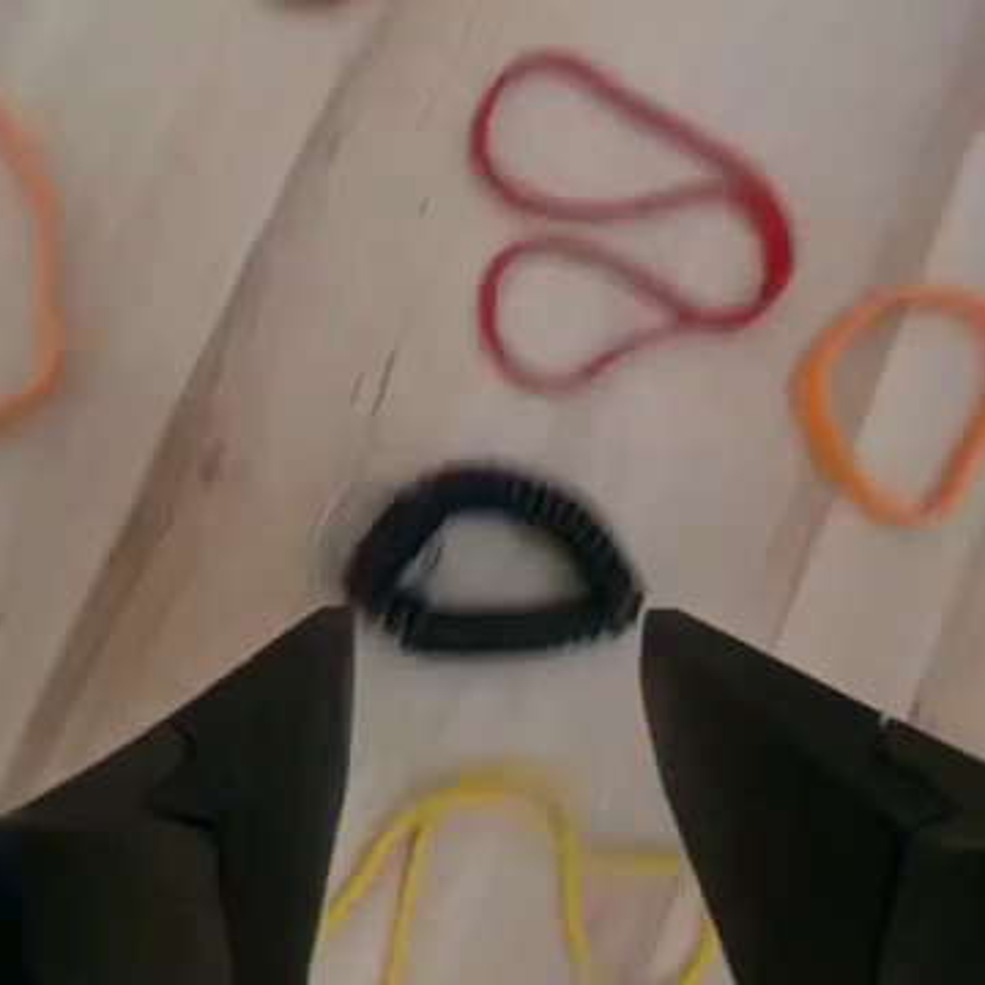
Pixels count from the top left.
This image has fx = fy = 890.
**Question:** Determine the lateral and vertical displacement of the end effector required to align it with the black coil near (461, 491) in the gripper frame. [cm]
**Answer:** Left by 0.3 centimetres and up by 0.1 centimetres

**Question:** how far away is the black coil from the camera in this shot
[cm]
**Answer:** 16.5 centimetres

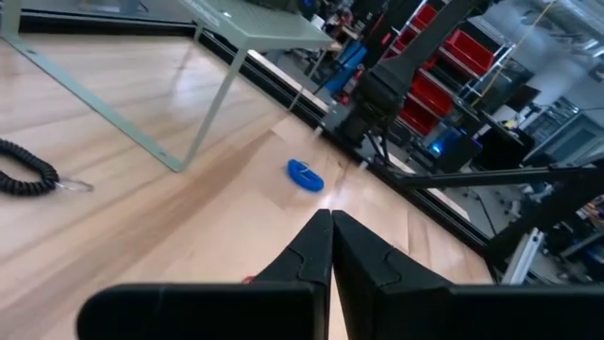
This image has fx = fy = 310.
**Question:** how far away is the black coil from the camera in this shot
[cm]
**Answer:** 20.2 centimetres

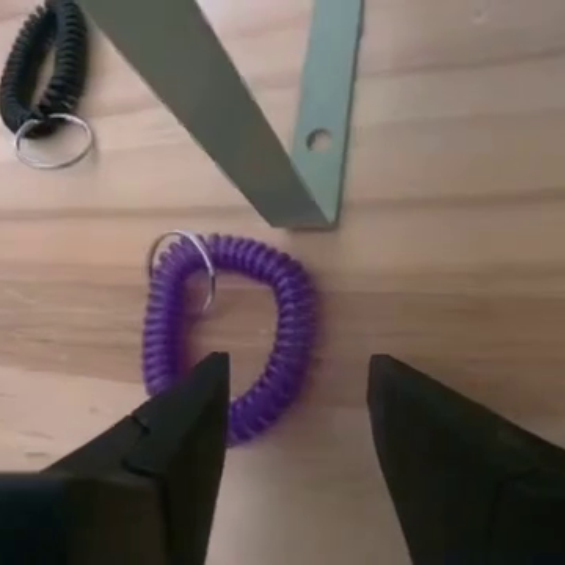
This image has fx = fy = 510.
**Question:** how far away is the black coil near (54, 29) from the camera in this shot
[cm]
**Answer:** 19.4 centimetres

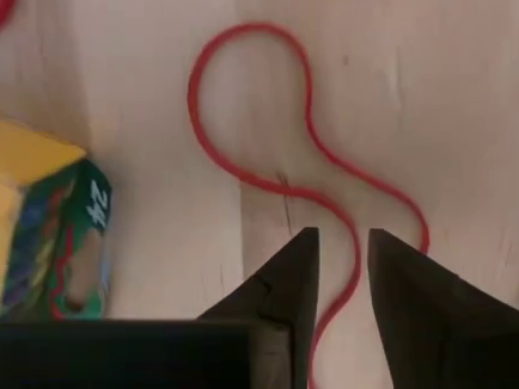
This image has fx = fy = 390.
**Question:** how far away is the yellow-and-green crayon box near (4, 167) from the camera in this shot
[cm]
**Answer:** 8.9 centimetres

